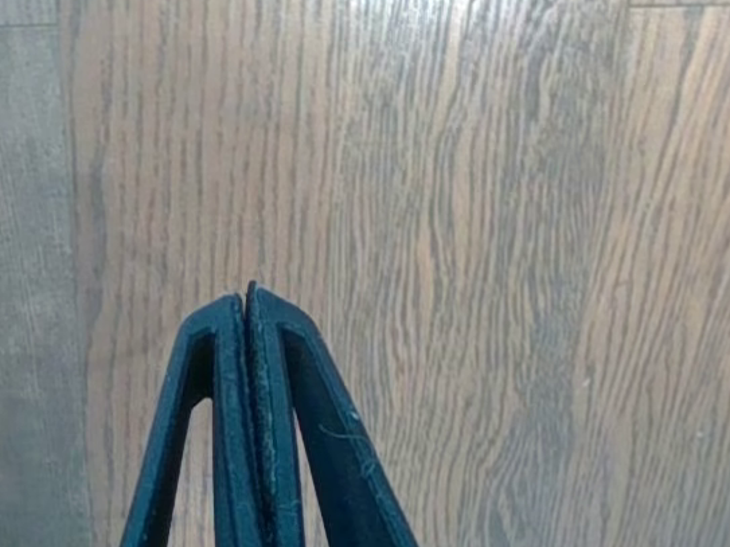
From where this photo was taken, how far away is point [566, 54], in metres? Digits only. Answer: 0.430
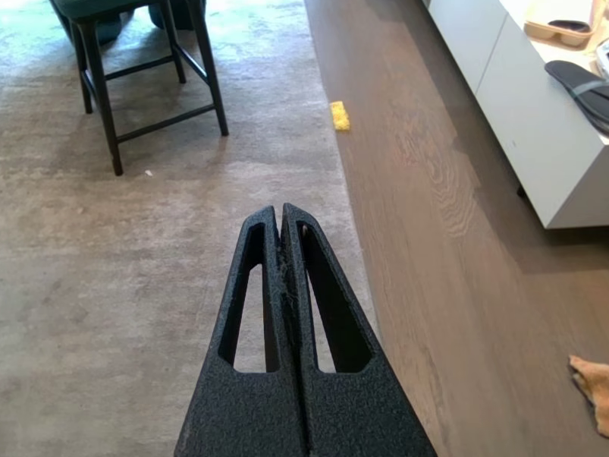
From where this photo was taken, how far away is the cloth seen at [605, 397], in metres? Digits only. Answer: 1.202
